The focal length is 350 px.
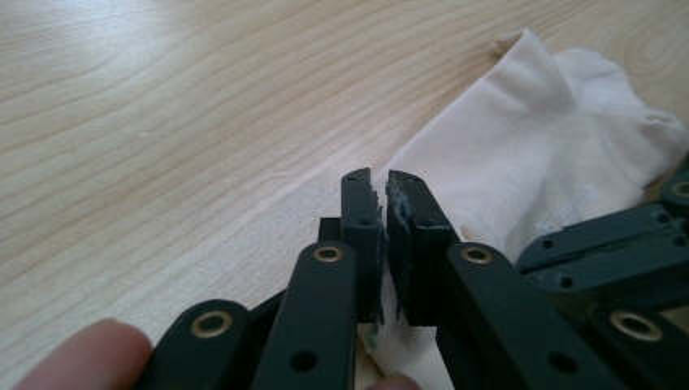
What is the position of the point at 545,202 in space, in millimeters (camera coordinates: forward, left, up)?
(126, -73, -3)

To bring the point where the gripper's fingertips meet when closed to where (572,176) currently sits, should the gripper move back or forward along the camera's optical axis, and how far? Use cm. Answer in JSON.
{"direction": "forward", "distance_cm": 1.9}

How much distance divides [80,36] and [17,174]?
0.186 ft

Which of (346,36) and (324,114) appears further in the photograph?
(346,36)

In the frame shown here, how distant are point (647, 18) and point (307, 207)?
0.278m

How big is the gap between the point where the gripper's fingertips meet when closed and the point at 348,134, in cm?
3.4

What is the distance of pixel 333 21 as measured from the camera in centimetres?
15.7

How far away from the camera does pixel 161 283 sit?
0.090 metres

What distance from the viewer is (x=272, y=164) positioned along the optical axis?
0.114 metres

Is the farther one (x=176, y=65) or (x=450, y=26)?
(x=450, y=26)

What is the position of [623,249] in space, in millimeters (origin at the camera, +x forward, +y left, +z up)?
(80, -65, -13)

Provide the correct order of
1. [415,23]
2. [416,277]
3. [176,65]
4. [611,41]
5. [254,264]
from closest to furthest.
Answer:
[416,277] < [254,264] < [176,65] < [415,23] < [611,41]

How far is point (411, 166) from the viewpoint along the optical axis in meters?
0.115

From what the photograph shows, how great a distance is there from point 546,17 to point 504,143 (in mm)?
127

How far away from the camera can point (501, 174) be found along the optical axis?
0.398 feet

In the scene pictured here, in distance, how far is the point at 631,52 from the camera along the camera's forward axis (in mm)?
207

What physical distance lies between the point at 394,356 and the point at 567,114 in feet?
0.422

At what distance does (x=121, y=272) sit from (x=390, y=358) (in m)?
0.071

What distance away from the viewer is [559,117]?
0.148 m

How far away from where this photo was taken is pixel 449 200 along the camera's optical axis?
0.350ft

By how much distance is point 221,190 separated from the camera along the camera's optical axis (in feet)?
0.348

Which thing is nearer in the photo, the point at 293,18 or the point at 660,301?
the point at 660,301

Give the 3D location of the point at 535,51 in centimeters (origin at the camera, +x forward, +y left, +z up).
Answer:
(14.6, -8.0, 6.0)

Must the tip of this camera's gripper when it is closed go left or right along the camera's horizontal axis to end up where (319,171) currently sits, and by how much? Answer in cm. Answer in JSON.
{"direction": "left", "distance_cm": 1.9}

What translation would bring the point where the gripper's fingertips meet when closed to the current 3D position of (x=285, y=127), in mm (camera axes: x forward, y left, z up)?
(10, 31, 30)

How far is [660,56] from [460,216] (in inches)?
8.51

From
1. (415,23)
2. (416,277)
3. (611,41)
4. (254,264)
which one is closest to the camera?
(416,277)
